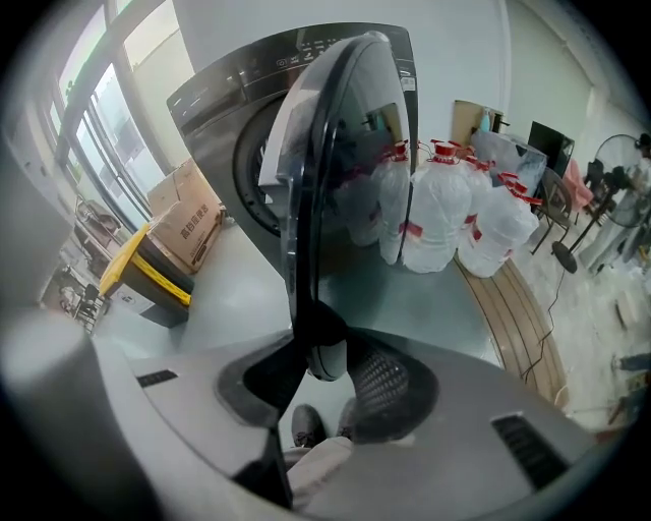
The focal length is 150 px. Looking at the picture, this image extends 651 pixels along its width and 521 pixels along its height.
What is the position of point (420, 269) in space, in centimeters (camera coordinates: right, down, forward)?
(42.9, 6.7, 66.1)

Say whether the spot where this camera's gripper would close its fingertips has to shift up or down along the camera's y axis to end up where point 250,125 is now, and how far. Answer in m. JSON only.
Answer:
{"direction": "up", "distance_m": 0.354}

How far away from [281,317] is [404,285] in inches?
23.61

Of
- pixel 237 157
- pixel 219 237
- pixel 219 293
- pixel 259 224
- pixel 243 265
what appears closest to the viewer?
pixel 237 157

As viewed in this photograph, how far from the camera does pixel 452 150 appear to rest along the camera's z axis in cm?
36.4

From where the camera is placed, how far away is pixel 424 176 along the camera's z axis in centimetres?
42.1

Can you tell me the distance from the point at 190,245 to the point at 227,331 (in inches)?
32.23

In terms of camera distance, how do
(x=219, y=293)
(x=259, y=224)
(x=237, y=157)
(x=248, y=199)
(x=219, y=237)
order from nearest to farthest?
(x=237, y=157), (x=248, y=199), (x=259, y=224), (x=219, y=293), (x=219, y=237)

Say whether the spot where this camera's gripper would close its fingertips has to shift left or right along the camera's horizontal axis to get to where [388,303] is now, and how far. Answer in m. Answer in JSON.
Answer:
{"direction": "right", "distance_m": 0.263}

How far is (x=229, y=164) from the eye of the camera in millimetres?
324

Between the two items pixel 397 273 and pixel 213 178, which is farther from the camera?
pixel 397 273

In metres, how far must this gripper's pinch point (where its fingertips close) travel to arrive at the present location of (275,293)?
0.754

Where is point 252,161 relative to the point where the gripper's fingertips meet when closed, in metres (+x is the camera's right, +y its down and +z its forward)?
(-0.200, -0.306, 0.248)

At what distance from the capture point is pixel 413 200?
0.491 meters

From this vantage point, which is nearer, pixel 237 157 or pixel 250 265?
pixel 237 157

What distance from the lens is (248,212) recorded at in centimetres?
44.8

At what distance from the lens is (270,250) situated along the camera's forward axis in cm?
58.4

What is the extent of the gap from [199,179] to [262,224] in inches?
50.17

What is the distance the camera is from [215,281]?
0.933m

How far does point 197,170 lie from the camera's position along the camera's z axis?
1063 millimetres

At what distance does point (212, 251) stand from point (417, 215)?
1.516 meters

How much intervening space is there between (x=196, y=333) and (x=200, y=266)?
611mm

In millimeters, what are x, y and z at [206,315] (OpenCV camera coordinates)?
(-748, 374, 761)

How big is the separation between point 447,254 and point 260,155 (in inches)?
30.64

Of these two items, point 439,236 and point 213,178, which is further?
point 439,236

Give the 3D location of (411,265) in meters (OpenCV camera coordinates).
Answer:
(0.385, 0.048, 0.672)

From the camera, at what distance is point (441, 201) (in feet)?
1.386
